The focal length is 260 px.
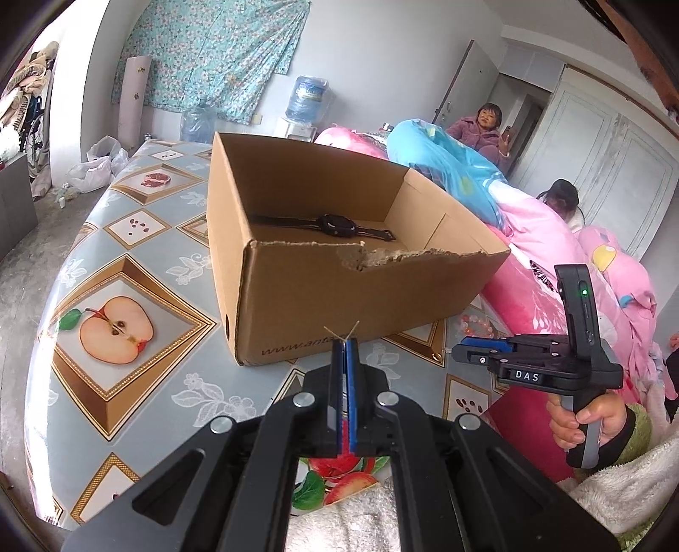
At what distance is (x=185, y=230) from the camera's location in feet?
0.861

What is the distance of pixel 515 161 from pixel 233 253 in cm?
314.2

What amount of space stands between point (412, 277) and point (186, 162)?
468 millimetres

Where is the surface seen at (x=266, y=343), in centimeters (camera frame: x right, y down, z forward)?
(-4.9, 3.8, 16.5)

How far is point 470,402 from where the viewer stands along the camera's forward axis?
223mm

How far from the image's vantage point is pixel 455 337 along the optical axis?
29.1 centimetres

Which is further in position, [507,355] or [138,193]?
[138,193]

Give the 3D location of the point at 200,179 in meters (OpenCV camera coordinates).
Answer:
(-0.230, -0.177, 0.363)

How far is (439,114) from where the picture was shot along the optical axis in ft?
6.814

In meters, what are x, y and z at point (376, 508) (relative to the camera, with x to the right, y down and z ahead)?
(0.028, 0.166, 0.140)

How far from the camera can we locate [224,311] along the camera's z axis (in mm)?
183

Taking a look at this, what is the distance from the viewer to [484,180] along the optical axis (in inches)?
26.16

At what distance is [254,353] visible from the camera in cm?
16.7

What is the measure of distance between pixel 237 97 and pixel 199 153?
1.629m

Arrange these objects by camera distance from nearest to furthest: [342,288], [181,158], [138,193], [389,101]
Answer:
[342,288], [138,193], [181,158], [389,101]

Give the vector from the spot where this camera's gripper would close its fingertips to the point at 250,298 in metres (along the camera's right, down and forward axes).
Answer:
(-0.045, -0.028, -0.003)

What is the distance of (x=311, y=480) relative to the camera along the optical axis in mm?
135

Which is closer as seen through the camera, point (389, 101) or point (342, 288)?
point (342, 288)

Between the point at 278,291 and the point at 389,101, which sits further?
the point at 389,101

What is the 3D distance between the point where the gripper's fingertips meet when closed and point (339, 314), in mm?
50

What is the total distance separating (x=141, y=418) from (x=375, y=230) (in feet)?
1.245

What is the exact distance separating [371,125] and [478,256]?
2349mm

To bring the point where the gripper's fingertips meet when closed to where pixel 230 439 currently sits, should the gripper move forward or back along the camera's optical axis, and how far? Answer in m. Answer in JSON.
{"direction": "back", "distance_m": 0.071}

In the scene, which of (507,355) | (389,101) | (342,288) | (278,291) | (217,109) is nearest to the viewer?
(278,291)

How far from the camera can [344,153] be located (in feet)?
1.046

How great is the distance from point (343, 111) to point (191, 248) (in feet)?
7.229

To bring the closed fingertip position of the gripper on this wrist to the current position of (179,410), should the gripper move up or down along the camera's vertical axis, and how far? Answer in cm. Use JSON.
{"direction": "down", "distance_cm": 4.8}
